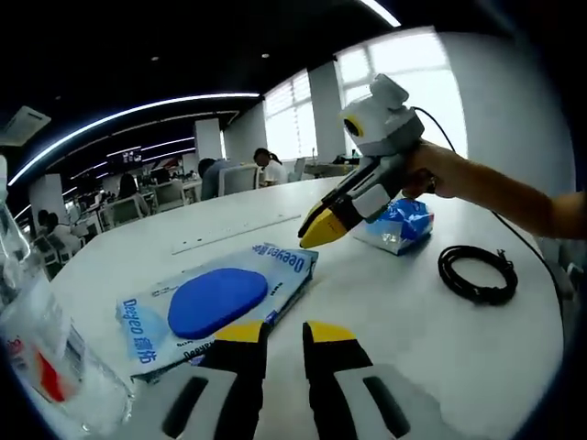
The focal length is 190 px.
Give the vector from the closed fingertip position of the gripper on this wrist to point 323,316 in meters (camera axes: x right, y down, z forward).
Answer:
(0.033, 0.027, 0.039)

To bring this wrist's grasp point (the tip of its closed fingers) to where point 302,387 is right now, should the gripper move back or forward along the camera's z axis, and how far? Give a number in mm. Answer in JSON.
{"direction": "back", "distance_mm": 26}

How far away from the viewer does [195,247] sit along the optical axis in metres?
0.34

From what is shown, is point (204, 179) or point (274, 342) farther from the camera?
point (204, 179)

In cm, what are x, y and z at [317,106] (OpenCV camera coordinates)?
(48.7, -219.1, 288.4)

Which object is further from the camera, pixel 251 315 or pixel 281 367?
pixel 251 315

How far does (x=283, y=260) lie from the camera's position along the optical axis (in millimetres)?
228

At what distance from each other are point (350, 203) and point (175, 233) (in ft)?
1.46

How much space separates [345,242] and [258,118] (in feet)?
17.39

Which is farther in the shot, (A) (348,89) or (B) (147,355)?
(A) (348,89)

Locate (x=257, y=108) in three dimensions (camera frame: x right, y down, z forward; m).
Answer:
(-0.887, -3.316, 4.440)

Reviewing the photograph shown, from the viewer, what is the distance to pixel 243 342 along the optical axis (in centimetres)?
7.9

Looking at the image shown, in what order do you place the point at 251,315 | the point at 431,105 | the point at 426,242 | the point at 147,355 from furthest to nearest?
the point at 431,105
the point at 426,242
the point at 251,315
the point at 147,355

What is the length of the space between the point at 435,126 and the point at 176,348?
8.323ft

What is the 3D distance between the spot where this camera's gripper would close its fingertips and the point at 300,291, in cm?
7.5

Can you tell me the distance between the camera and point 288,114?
3648mm

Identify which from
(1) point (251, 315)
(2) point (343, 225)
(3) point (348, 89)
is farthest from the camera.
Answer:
(3) point (348, 89)

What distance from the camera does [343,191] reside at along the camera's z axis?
0.22m

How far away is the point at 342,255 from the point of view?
0.27 m

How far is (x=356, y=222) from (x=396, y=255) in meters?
0.11

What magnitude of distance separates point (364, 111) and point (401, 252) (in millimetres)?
196

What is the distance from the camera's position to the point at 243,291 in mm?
187

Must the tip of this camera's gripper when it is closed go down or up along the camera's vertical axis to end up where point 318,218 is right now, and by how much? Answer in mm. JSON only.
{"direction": "up", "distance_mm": 64}

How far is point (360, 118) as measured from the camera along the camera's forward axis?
6.32 inches

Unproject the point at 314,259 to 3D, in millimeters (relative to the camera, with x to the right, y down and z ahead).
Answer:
(27, 32, 215)

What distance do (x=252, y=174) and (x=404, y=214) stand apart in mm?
1712

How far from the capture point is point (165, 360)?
10.0 cm
